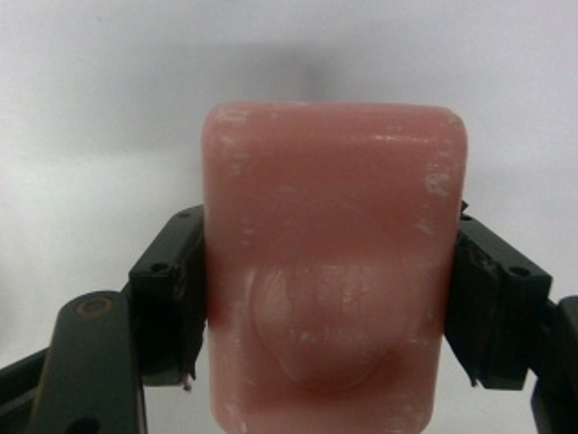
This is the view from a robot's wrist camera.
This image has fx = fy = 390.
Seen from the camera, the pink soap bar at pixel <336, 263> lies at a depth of 3 in.
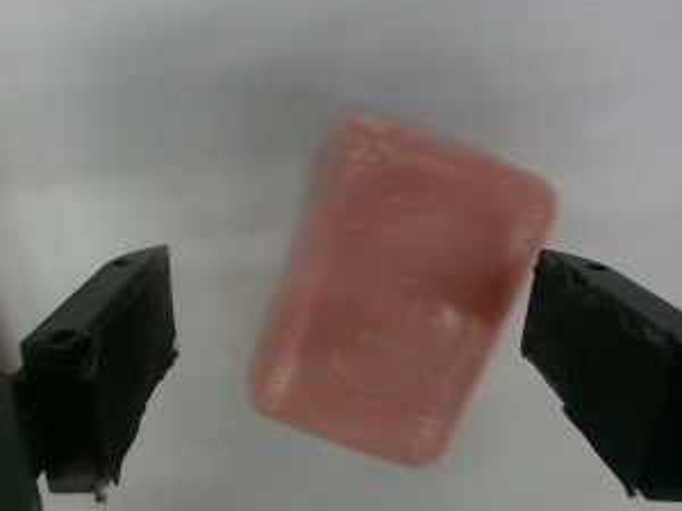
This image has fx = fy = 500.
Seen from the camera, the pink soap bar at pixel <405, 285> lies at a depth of 4 in.
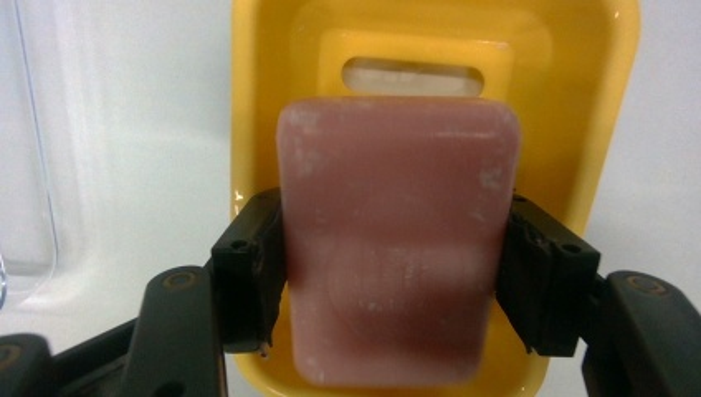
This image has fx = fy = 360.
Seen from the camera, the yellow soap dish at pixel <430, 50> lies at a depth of 4 in.
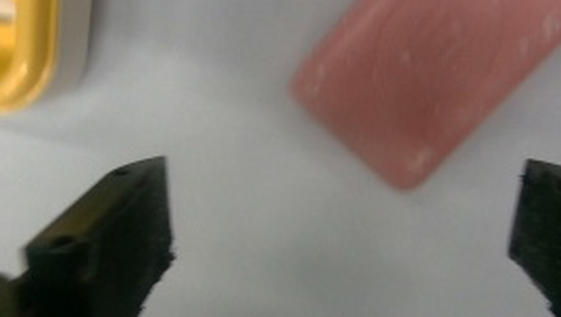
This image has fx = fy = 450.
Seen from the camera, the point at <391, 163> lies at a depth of 5 in.
